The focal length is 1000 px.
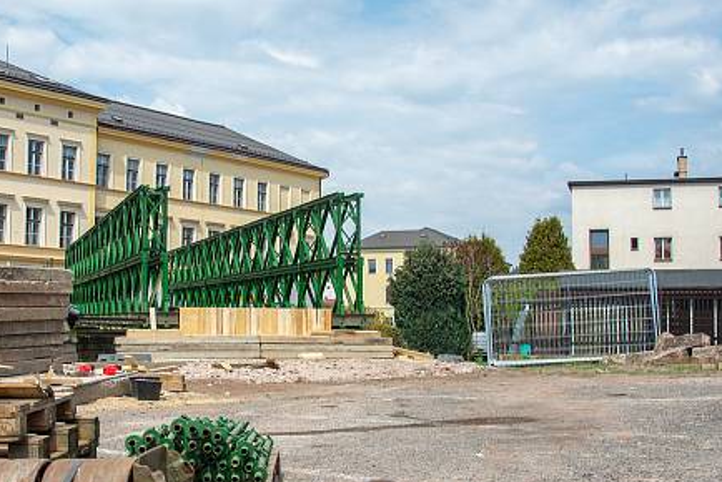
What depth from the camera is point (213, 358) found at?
77.9 ft

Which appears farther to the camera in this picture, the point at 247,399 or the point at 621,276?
the point at 621,276

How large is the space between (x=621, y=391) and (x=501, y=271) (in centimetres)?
4406

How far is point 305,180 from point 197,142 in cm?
1054

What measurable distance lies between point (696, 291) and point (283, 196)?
37.0 meters

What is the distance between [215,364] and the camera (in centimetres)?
2283

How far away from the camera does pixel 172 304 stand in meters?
36.6

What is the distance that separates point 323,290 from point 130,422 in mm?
15983

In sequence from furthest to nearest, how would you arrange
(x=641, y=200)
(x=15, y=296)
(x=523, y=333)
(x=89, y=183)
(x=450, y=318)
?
1. (x=641, y=200)
2. (x=89, y=183)
3. (x=450, y=318)
4. (x=523, y=333)
5. (x=15, y=296)

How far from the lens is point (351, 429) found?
1259cm

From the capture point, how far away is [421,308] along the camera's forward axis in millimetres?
41942

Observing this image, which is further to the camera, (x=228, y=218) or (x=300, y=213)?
(x=228, y=218)

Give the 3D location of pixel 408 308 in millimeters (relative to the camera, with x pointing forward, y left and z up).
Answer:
(42106, -1937, -2812)

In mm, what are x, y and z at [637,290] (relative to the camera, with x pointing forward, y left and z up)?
(29139, -7740, -1391)

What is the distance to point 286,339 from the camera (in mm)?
24767

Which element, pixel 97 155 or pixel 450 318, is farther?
pixel 97 155

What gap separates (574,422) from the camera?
43.4ft

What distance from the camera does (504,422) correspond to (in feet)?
43.9

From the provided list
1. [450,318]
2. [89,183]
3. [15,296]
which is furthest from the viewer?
[89,183]

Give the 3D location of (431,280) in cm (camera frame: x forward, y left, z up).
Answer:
(4191, -288, -162)

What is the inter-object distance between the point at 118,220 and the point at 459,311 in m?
15.8

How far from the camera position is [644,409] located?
1474 cm

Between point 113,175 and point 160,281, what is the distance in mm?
29395
